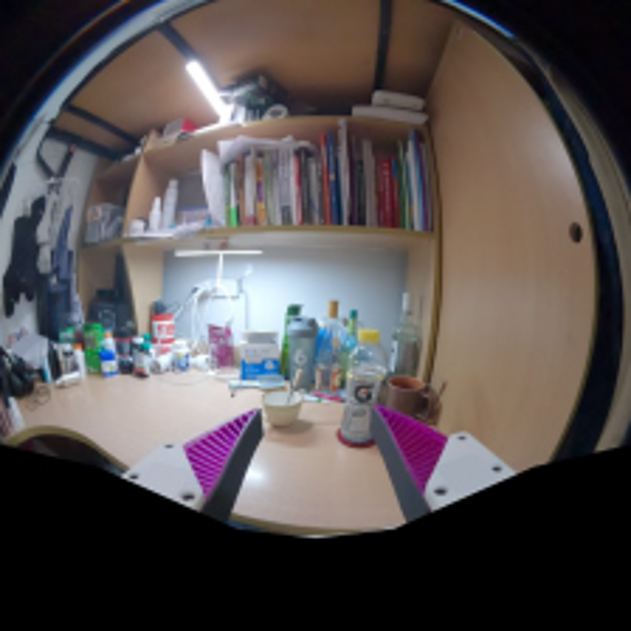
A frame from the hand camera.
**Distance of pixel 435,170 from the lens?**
55.4 cm

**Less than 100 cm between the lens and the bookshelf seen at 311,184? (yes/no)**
yes

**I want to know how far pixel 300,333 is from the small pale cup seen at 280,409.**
26.1 cm

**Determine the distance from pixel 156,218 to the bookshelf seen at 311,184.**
54.3 cm

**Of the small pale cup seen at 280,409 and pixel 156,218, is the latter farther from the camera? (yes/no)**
yes

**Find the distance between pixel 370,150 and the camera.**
57.9 cm

